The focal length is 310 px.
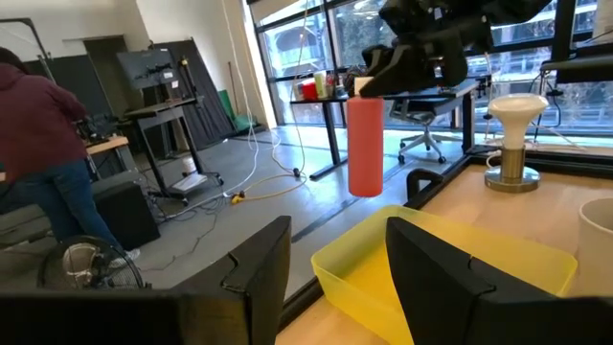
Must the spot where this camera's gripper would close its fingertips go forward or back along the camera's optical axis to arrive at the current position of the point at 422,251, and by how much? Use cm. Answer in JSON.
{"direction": "back", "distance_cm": 3.2}

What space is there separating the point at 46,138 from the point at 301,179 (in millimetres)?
2008

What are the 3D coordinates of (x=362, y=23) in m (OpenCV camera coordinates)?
(0.652, -1.868, 3.789)

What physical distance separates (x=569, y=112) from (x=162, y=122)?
3601mm

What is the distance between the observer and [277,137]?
4893mm

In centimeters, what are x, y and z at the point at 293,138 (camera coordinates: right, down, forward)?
(-23.7, -55.4, 463.5)

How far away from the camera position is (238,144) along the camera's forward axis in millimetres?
5017

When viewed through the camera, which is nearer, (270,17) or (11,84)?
(11,84)

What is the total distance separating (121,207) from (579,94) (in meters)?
3.79

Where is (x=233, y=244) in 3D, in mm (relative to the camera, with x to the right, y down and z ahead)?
(-552, 501, 2243)

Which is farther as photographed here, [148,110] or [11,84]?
[148,110]

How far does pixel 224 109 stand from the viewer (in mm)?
5185

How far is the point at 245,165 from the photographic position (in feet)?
12.89

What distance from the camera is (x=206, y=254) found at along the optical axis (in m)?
2.20

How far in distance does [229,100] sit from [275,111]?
80.4 centimetres

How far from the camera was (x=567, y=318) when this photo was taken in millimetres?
40

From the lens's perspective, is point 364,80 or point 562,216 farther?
point 562,216

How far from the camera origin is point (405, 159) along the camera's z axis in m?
3.11

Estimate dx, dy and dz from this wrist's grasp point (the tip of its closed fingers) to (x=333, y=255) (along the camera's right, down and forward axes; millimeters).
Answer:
(25, 96, 338)

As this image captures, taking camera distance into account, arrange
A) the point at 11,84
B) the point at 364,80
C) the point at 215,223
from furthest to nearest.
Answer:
the point at 215,223 → the point at 11,84 → the point at 364,80

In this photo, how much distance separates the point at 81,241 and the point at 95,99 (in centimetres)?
321.3

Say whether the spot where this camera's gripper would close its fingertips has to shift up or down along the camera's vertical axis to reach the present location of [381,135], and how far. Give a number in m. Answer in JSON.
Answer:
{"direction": "up", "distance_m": 0.072}

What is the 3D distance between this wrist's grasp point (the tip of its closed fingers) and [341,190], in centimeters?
266.2

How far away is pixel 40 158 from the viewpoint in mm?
1956

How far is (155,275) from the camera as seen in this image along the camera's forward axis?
81.36 inches

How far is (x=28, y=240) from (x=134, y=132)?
1224 mm

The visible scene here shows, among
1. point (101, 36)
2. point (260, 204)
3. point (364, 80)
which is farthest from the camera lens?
point (101, 36)
